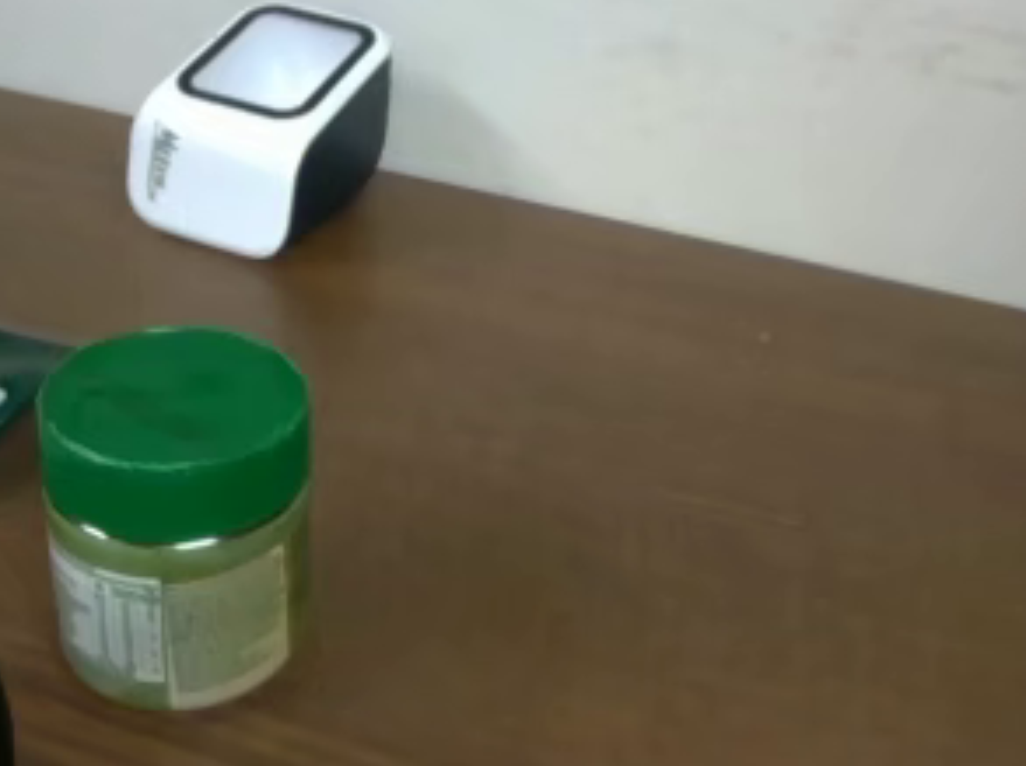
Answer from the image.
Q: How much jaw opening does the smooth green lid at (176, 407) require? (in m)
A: 0.061 metres or so.
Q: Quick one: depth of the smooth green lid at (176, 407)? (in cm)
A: 27.9 centimetres from the camera.
